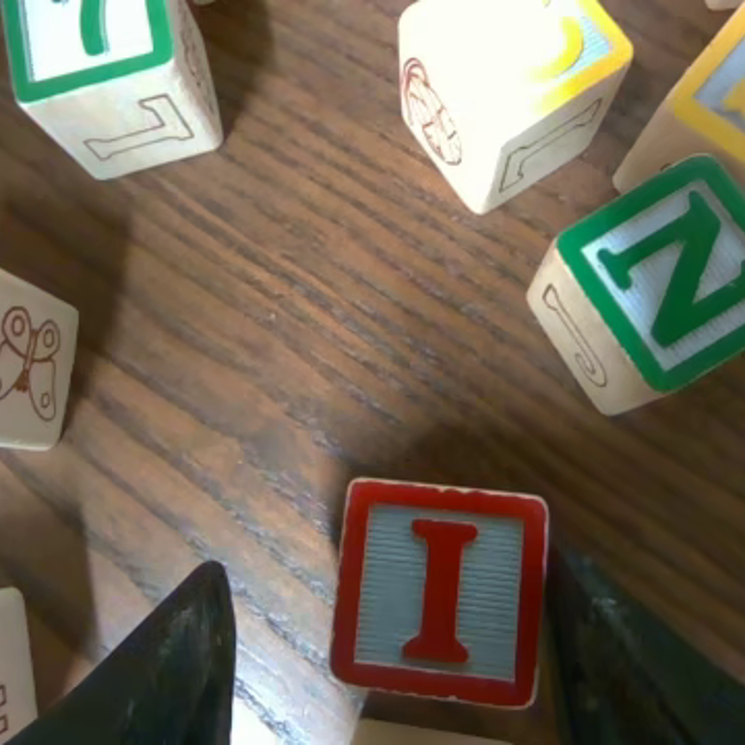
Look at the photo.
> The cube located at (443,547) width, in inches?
about 1 in
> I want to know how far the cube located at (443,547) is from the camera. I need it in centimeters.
about 10 cm
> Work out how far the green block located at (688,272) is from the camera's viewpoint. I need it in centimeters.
about 10 cm
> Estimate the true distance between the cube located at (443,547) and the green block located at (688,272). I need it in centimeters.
about 6 cm
